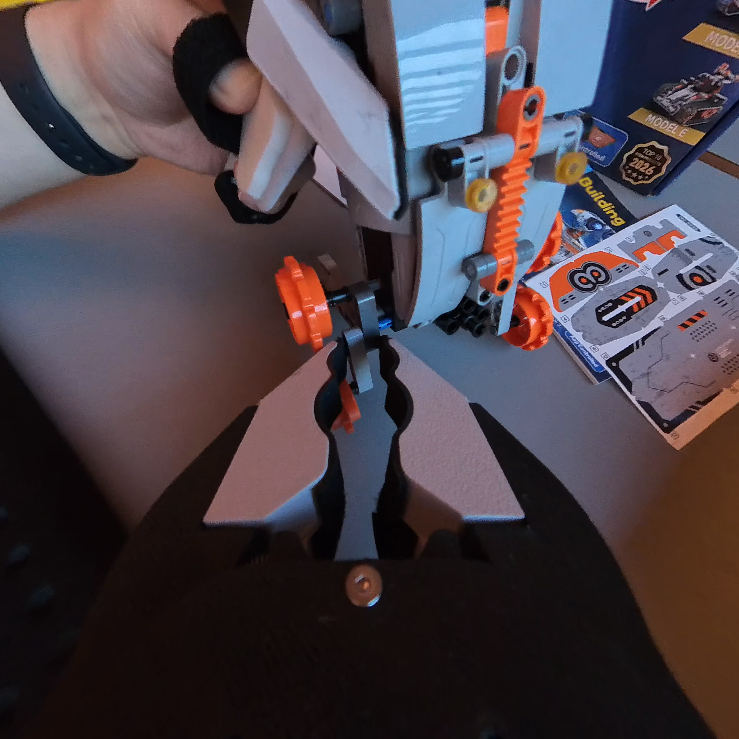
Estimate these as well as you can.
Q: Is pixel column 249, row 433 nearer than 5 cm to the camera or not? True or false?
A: False
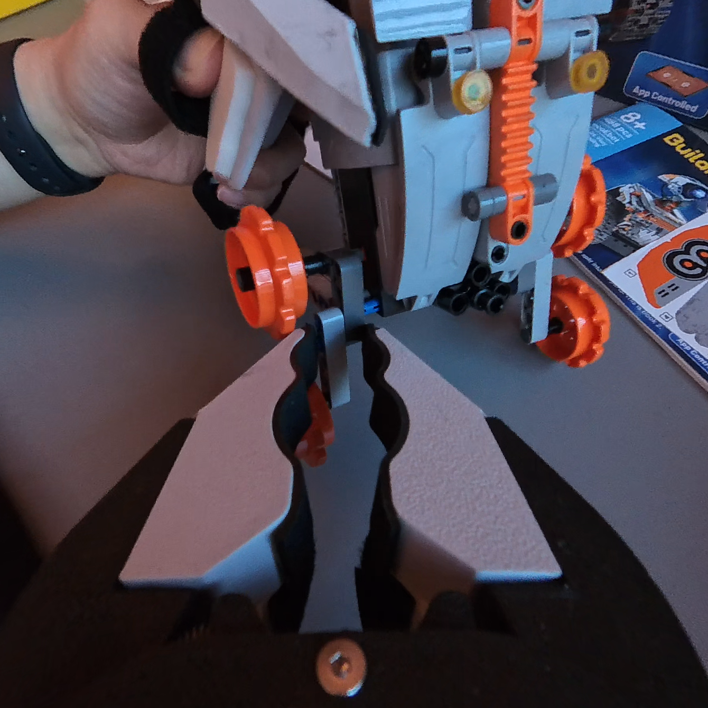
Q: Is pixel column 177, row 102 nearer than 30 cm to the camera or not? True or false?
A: True
